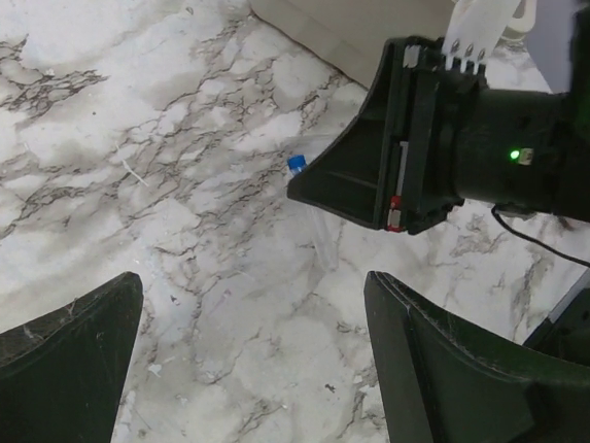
Checking the spot at x=409, y=68 against the spot at x=132, y=240, the one with less depth is the spot at x=409, y=68.
From where the picture was taken, the spot at x=346, y=82 is about 436 mm away.
Measured from the camera, the spot at x=97, y=230 is 288 mm away.
Relative to the camera, the spot at x=457, y=331 sits at a depth of 94 mm.
The spot at x=317, y=434 appears at a camera distance of 319 mm.
